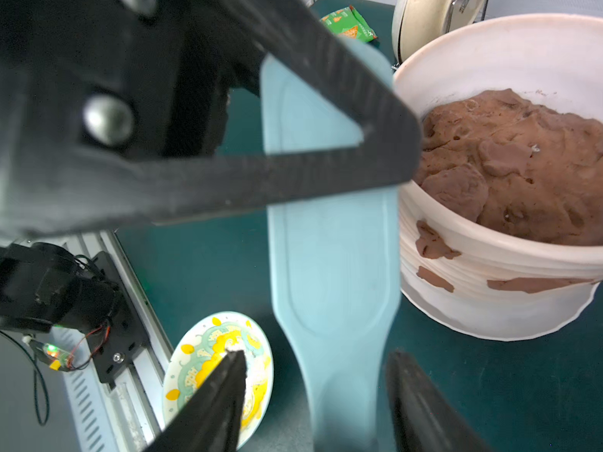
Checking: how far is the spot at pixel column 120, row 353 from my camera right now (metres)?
0.352 m.
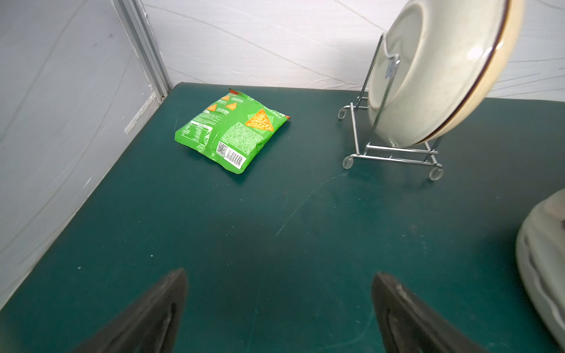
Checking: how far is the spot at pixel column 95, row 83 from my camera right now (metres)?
0.313 m.
